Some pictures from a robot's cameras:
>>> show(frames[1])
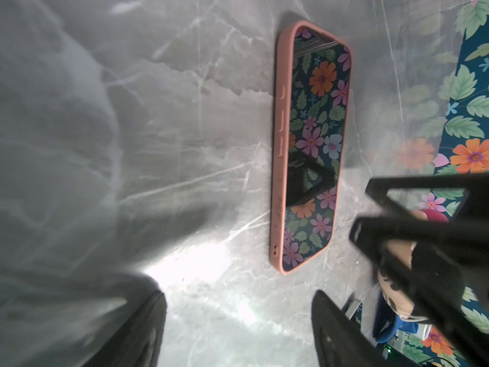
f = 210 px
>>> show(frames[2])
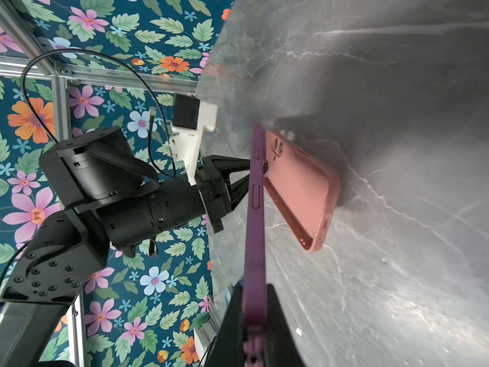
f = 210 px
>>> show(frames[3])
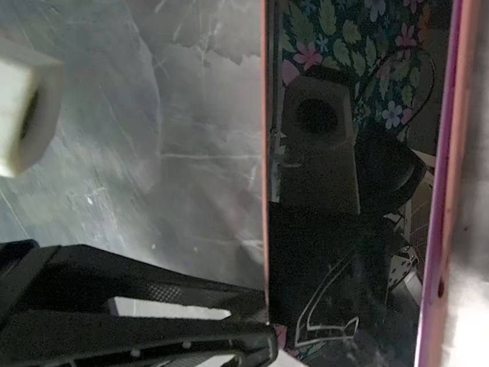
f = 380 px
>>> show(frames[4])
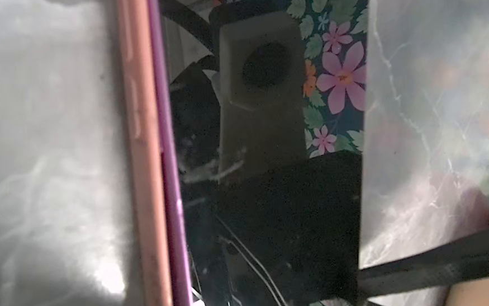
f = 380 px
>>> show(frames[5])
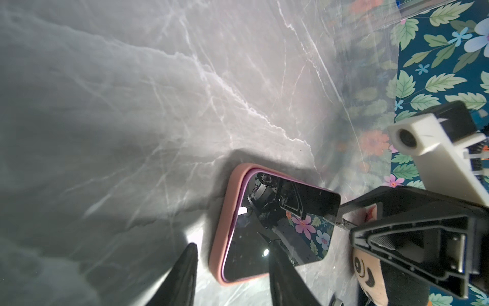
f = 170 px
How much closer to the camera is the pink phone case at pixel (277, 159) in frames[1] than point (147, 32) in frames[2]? 0.366 m
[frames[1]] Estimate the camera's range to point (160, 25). 0.081 m
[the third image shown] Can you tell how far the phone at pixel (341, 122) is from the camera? 0.119 m
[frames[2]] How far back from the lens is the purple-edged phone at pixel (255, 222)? 0.096 m
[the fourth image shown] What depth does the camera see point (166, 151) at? 0.080 m
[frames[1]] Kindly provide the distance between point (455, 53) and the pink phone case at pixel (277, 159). 0.618 m
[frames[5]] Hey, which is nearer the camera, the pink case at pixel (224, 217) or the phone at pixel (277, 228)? the pink case
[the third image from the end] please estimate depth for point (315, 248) 0.133 m
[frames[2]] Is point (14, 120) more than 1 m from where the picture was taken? no
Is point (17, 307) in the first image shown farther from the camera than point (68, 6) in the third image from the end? no
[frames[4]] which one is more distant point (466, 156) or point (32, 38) point (466, 156)
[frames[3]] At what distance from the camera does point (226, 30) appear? 0.169 m
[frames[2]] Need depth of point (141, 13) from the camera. 0.443 m
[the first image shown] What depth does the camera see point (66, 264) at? 0.074 m
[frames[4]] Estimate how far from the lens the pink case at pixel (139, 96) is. 0.077 m
